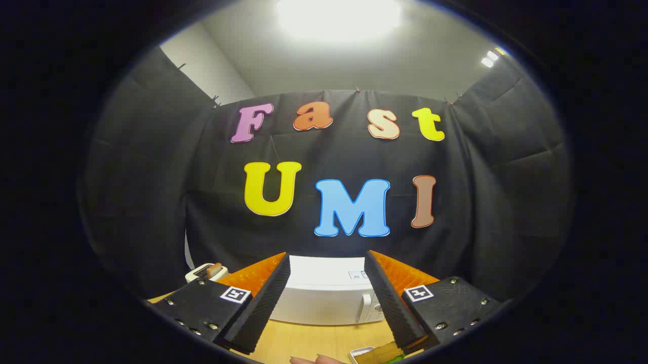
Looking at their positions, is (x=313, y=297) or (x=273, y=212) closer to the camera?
(x=313, y=297)

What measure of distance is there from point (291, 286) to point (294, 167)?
0.60 meters

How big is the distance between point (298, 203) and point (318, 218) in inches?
4.84

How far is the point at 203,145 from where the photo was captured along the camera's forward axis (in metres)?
0.85

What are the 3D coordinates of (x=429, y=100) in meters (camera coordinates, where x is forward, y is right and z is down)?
(0.859, 0.729, -0.729)

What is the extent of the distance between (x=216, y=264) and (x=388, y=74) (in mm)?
2589

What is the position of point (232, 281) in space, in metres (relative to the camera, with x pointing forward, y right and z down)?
(0.086, -0.069, 0.076)

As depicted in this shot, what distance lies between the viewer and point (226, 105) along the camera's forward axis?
95.1 centimetres

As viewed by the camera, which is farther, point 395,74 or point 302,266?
point 395,74

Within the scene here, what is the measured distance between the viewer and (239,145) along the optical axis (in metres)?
0.86

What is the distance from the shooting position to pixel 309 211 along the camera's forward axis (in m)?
0.74

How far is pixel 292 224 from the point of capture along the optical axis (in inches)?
29.09

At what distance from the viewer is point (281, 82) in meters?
1.79

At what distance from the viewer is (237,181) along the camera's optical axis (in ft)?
2.61

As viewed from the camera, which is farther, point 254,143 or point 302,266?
point 254,143

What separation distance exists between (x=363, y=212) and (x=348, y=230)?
0.374ft

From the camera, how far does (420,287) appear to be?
0.07 meters

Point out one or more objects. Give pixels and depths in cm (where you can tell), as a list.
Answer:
- wooden desk [314, 341]
- white microwave [324, 298]: 34.7 cm
- food [377, 353]
